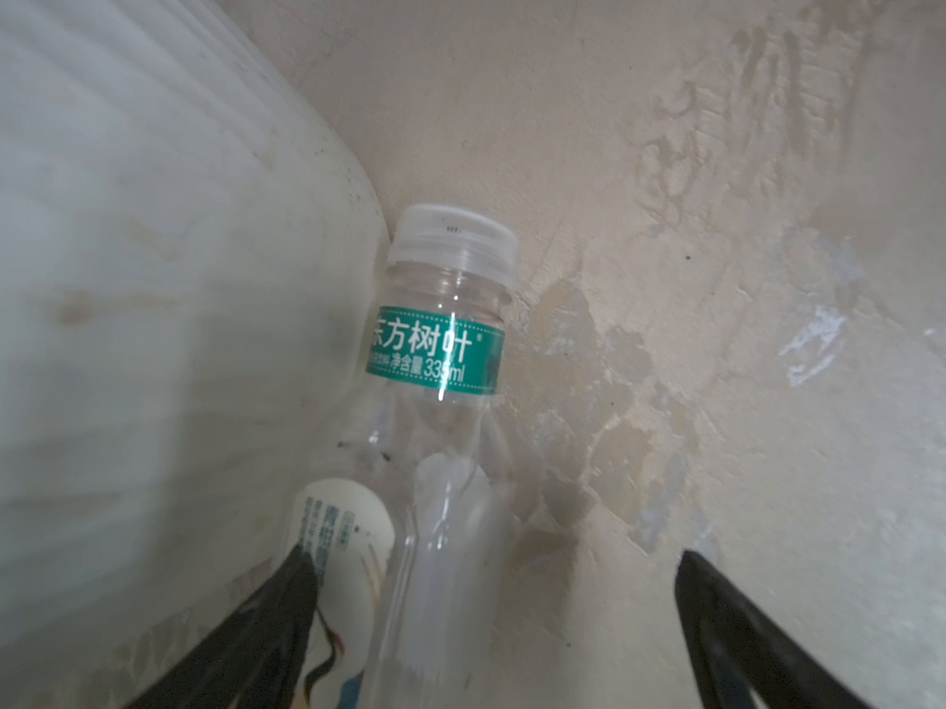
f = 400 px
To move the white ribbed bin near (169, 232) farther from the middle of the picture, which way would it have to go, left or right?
left

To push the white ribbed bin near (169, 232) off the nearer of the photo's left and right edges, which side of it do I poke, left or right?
right

